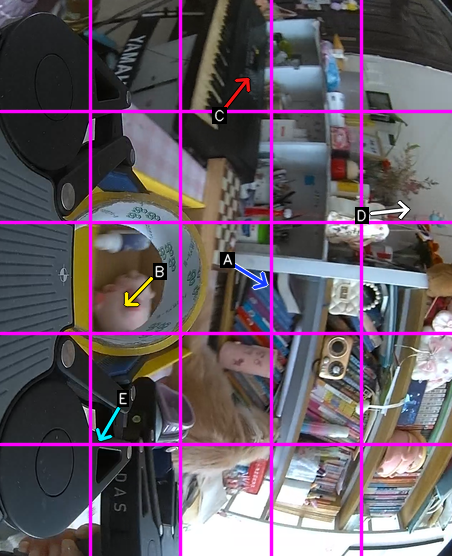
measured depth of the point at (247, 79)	27.0 in
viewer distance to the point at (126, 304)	13.1 in
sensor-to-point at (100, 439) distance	2.6 in
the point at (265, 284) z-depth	32.6 in
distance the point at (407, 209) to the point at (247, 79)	27.4 in
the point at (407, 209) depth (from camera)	30.1 in
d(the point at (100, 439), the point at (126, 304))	11.1 in
